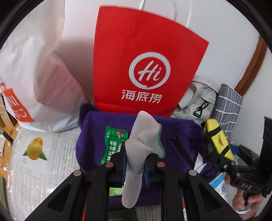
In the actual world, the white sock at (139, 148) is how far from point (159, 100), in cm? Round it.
Best guess: 18 cm.
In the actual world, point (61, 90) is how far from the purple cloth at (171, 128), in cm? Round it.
Best guess: 31 cm.
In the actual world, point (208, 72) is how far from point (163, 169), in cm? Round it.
Best guess: 44 cm.
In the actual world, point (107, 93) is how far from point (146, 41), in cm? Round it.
Best guess: 14 cm.
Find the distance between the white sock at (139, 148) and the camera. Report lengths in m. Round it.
Around 0.09 m.
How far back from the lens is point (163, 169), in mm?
About 70 mm from the camera.
